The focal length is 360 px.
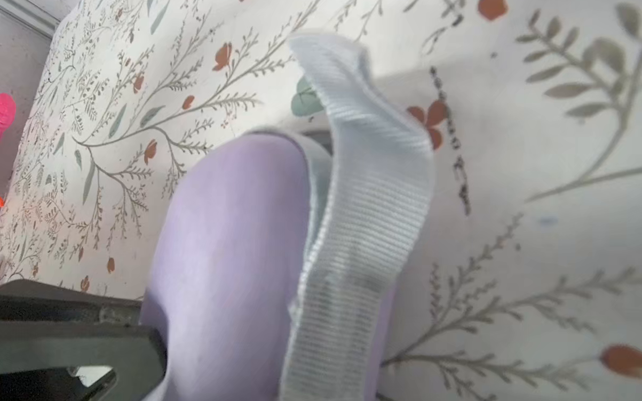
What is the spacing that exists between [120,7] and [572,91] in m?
0.383

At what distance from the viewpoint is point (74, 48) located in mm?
412

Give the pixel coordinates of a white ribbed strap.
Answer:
(360, 226)

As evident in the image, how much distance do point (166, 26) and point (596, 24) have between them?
0.819 ft

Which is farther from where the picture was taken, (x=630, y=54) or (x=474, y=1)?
(x=474, y=1)

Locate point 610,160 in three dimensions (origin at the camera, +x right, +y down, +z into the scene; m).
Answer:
(0.061, -0.007, 0.093)

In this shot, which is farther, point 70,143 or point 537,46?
point 70,143

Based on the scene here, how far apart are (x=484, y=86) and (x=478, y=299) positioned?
56mm

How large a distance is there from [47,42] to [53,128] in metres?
0.327

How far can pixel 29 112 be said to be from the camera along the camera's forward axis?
0.538 meters

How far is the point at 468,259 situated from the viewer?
0.100m

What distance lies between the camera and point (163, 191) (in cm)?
19.8

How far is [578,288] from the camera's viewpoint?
87mm

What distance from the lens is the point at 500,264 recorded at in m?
0.096

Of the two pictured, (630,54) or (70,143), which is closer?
(630,54)

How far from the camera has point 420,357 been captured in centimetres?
9.7

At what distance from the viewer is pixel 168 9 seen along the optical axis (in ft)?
0.868

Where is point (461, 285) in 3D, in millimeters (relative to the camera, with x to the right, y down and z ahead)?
(34, 20, 98)
